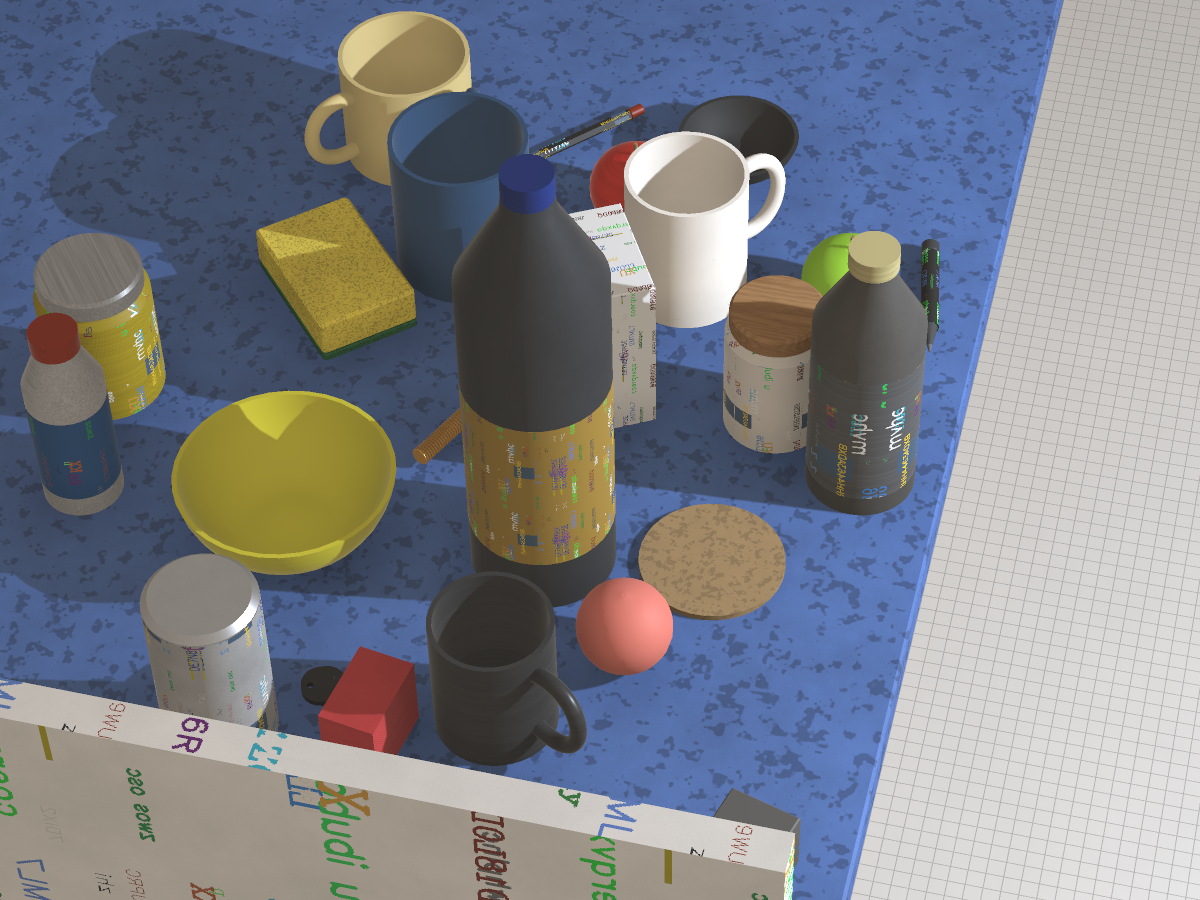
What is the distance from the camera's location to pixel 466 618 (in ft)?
5.921

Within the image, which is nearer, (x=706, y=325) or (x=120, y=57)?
(x=706, y=325)

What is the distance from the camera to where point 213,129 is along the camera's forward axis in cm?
216.9

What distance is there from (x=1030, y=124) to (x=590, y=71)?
1.008 ft

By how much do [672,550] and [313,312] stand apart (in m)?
0.288

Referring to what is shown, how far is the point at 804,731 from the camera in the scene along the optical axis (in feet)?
5.950

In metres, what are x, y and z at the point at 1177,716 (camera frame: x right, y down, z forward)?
(0.500, 0.231, 2.730)

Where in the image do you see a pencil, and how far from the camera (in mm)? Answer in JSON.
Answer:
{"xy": [591, 131], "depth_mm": 2152}

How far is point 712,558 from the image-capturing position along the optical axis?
1.897 meters

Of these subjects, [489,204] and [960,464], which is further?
[960,464]

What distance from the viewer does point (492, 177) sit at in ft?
6.497

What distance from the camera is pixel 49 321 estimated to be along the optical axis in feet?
6.084

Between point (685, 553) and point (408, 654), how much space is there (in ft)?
0.589

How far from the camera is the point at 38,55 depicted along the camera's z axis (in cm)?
222.5

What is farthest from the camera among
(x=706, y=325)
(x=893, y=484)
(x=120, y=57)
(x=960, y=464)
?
(x=960, y=464)

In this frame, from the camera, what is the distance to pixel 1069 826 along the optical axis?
2.654 metres

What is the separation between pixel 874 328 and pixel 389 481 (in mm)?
304

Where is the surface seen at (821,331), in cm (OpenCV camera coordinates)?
(12.9, -6.9, 183.6)

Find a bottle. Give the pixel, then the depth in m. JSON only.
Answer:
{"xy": [537, 390], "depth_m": 1.738}
